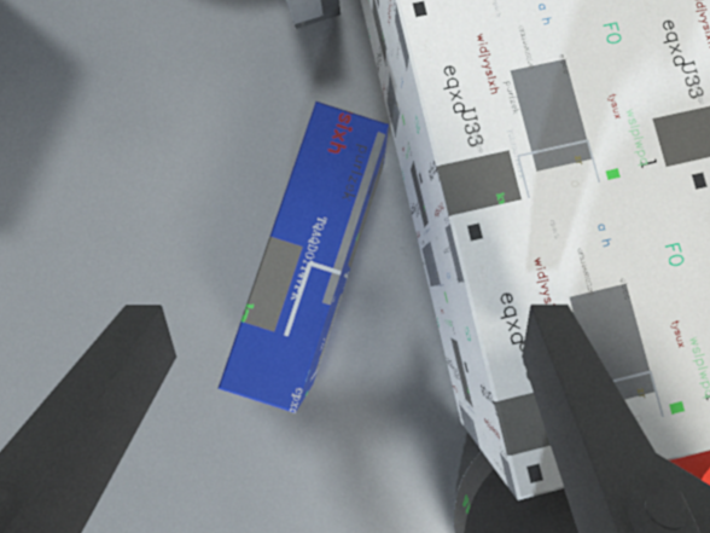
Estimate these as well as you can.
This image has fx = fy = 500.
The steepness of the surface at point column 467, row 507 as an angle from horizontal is 90°.
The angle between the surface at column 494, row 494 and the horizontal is 90°.
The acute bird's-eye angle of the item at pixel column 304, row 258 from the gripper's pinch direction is 72°.
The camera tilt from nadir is 4°.
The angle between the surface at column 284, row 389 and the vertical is 90°.
